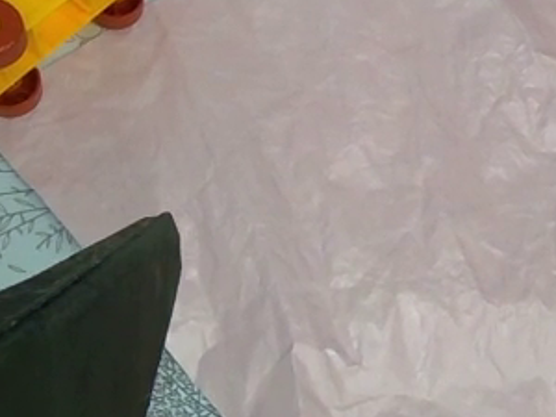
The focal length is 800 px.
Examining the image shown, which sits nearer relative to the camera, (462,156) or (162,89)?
(162,89)

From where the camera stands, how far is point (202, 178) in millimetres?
390

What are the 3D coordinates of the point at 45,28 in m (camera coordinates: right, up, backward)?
(-0.097, 0.077, -0.351)

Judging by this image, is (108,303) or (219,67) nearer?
(108,303)

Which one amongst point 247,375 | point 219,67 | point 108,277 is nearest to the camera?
point 108,277

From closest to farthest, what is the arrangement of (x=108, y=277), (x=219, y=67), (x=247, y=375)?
(x=108, y=277) < (x=247, y=375) < (x=219, y=67)

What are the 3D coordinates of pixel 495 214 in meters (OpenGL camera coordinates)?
(0.118, -0.003, -0.420)

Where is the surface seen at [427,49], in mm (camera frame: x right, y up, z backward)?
(83, 88, -431)

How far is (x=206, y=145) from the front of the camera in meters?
0.394

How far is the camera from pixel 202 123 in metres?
0.396

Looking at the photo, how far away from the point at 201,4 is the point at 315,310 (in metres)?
0.164

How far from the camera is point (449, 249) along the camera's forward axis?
41.0cm

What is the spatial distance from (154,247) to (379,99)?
295 millimetres

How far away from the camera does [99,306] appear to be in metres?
0.117

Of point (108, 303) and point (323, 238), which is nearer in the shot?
point (108, 303)

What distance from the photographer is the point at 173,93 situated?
39.5cm

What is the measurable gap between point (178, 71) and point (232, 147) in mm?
46

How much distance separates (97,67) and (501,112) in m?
0.214

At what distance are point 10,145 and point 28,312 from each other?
28.9cm

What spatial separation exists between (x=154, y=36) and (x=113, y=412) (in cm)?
30.0

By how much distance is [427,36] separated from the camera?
0.432m

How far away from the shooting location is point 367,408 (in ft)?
1.262

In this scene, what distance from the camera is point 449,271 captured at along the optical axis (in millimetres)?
407
